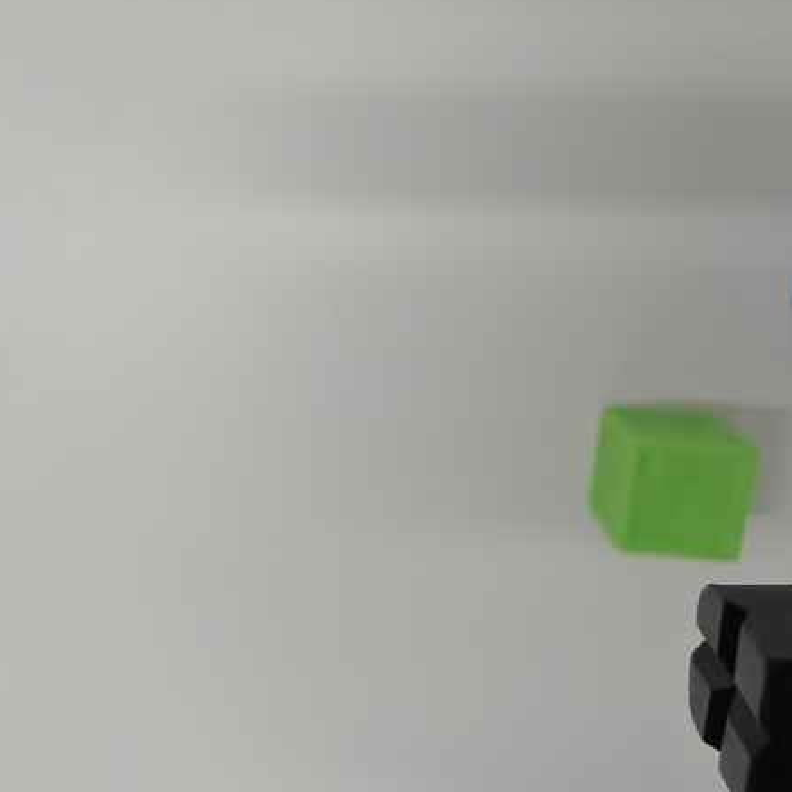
(1) how wide would u say the green cube is
(Unit: centimetres)
Solution: 7.1 cm
